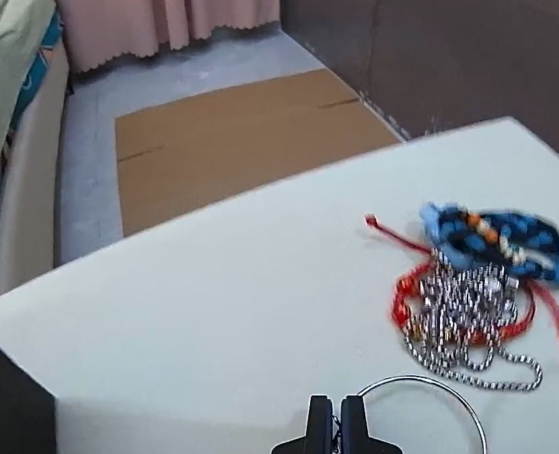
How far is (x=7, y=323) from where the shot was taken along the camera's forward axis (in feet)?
0.515

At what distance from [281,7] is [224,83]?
0.515 meters

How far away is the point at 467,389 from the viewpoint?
12.7 centimetres

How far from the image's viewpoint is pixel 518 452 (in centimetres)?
10.8

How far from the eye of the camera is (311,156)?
946mm

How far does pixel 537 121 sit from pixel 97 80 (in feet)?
4.580

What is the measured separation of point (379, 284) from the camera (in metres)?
0.160

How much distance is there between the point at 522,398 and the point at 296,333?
0.290 ft

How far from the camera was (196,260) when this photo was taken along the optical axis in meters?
0.174

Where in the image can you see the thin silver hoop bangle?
[471,426]

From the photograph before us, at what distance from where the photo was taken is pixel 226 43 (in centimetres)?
148.3

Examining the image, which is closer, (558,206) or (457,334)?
(457,334)

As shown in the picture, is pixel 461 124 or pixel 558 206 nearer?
pixel 558 206

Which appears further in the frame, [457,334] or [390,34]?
[390,34]

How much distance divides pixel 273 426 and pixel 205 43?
5.286 feet

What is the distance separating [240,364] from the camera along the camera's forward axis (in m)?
0.140

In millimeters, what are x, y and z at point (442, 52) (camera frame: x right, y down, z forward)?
(318, -376, 759)

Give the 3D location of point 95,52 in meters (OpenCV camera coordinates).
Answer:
(-0.665, -0.647, 1.296)

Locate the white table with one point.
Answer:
[209,318]
